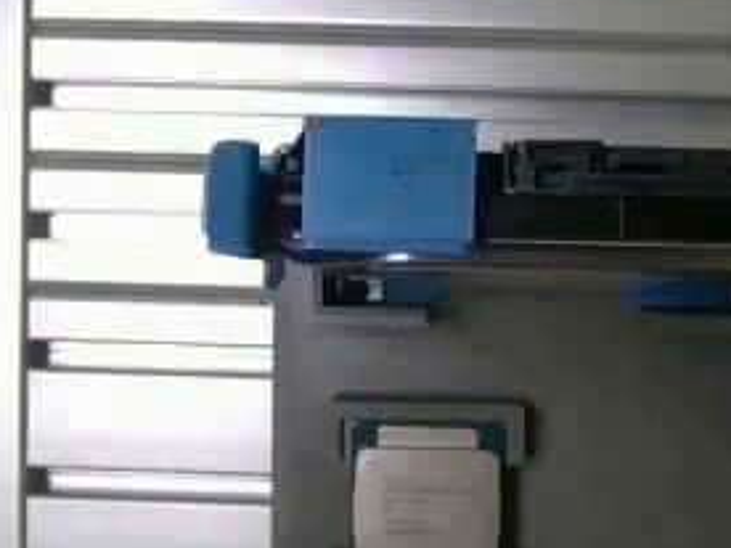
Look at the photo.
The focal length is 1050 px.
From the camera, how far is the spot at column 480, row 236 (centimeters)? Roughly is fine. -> 16
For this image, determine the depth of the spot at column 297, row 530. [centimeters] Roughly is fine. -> 32
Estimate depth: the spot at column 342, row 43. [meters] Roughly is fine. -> 0.32
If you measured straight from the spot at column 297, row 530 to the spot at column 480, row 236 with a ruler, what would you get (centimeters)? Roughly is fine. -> 18
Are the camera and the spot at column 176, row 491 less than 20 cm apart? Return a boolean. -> False
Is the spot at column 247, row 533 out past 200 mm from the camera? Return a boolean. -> True
